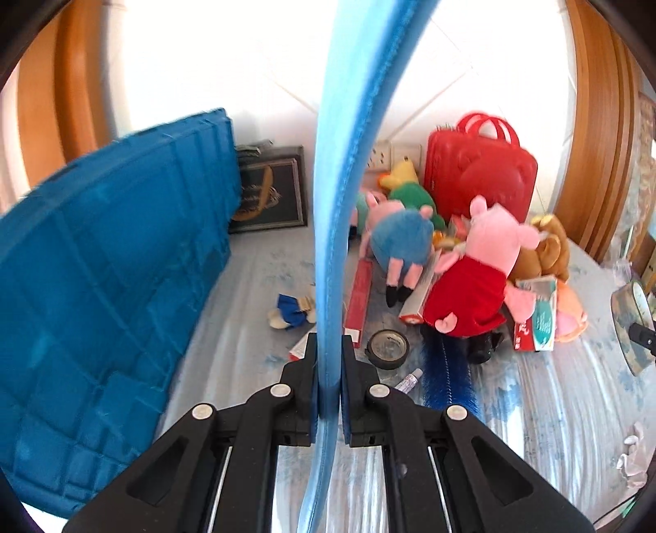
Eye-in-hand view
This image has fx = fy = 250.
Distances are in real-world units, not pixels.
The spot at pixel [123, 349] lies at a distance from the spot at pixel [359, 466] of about 25.9 cm.
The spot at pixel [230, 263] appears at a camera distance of 49.9 cm.
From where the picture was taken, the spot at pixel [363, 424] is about 6.5 cm away.
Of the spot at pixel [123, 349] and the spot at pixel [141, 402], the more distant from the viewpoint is the spot at pixel [141, 402].
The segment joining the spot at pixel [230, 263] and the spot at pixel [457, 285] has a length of 42.4 cm.
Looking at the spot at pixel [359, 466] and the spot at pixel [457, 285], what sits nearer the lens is the spot at pixel [359, 466].
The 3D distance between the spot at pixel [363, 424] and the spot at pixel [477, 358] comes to 29.9 cm.
